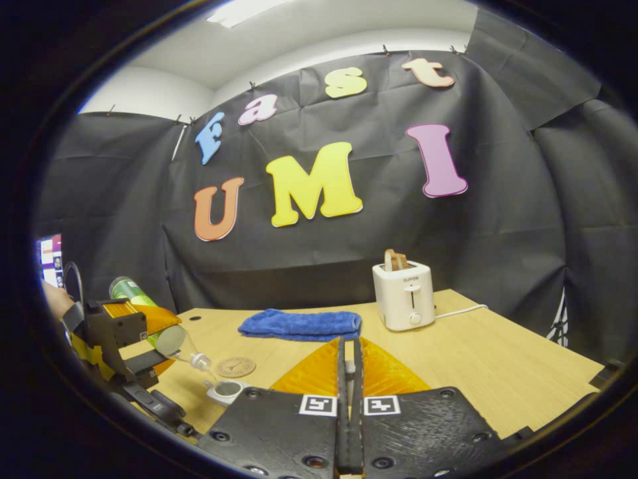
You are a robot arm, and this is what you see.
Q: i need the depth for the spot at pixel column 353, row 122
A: 74.8 cm
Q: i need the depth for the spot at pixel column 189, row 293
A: 96.8 cm
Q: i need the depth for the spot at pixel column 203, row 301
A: 93.3 cm
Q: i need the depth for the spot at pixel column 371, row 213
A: 68.6 cm
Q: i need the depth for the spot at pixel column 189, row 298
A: 96.8 cm
